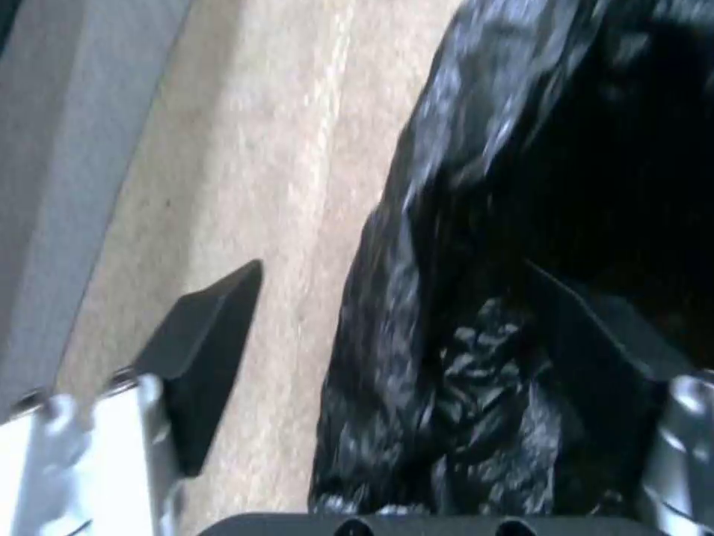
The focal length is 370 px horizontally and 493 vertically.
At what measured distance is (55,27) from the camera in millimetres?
322

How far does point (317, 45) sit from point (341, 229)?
197 millimetres

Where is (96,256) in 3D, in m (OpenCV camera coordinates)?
(-0.292, -0.010, 0.410)

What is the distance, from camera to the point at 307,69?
0.458 meters

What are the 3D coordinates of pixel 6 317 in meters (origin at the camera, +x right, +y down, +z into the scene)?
(-0.307, 0.032, 0.321)

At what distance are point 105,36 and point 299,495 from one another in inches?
15.46

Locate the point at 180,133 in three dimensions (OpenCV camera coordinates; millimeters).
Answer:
(-216, -123, 450)

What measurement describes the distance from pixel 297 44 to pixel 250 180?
15.2 cm

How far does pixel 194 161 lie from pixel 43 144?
0.462 feet

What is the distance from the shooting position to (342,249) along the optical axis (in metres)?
0.389

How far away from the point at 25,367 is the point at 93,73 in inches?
8.77

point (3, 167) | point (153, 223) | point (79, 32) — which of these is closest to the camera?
point (3, 167)

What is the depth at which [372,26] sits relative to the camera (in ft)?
1.517

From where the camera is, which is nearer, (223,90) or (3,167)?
(3,167)

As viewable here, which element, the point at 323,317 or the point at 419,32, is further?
the point at 419,32

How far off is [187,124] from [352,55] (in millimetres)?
214

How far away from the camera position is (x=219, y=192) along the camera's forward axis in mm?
425

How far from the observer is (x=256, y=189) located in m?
0.420

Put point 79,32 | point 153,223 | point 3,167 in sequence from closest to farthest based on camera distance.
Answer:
point 3,167 → point 79,32 → point 153,223

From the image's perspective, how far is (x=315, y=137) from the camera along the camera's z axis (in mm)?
430

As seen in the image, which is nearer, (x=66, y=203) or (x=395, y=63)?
(x=66, y=203)

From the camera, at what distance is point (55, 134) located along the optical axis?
340 mm

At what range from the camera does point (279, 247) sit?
0.397 metres
